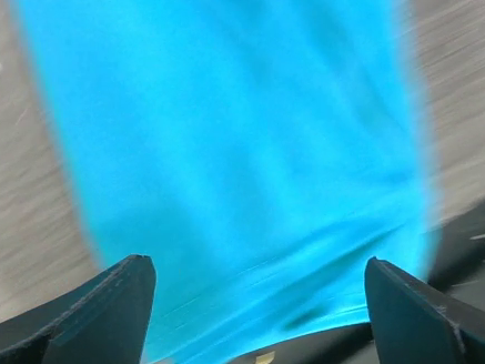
**Question:** On which side, left or right, of the fingers is the teal cloth at column 224, row 115? Answer in JSON.
**Answer:** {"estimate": "left"}

**Question:** What's the approach-axis offset to the teal cloth at column 224, row 115 from the fingertips, in cm? Answer in JSON.
**Answer:** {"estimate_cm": 9.3}

